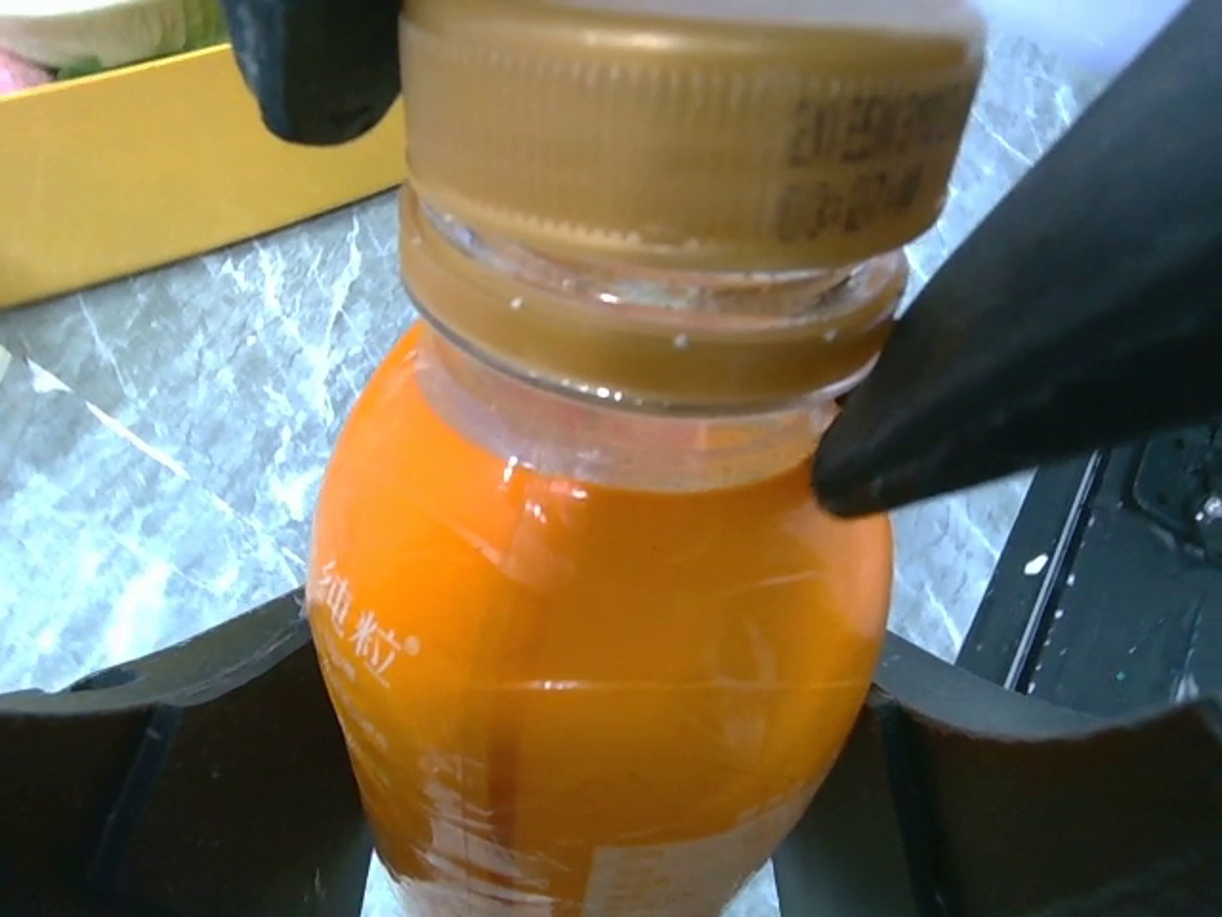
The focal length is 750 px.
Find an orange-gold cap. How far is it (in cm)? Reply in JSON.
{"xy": [722, 134], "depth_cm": 4.4}
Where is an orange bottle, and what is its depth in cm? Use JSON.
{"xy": [596, 621], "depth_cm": 6.4}
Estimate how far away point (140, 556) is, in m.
0.313
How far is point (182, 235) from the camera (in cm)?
35.4
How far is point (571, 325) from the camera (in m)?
0.054
